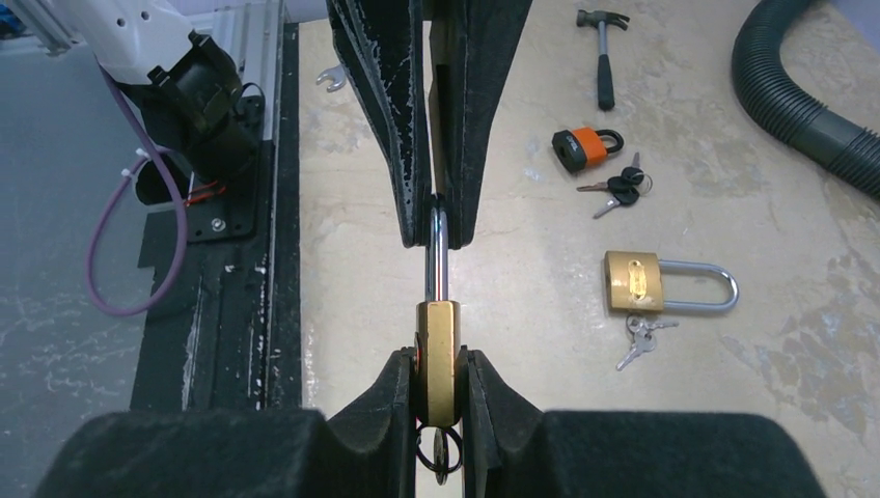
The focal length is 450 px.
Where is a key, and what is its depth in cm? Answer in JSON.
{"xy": [625, 197], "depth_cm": 45.3}
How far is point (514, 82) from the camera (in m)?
0.55
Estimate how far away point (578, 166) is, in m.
0.47
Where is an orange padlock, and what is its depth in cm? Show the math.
Pixel: (581, 150)
Edges: (582, 127), (596, 165)
Apparent size = √((596 - 582)² + (165 - 127)²) = 40 px
Real size ≈ 4.4 cm
Distance from the camera = focal length · real size / apparent size = 450 · 4.4 / 40 = 49.5 cm
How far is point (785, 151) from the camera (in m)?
0.48
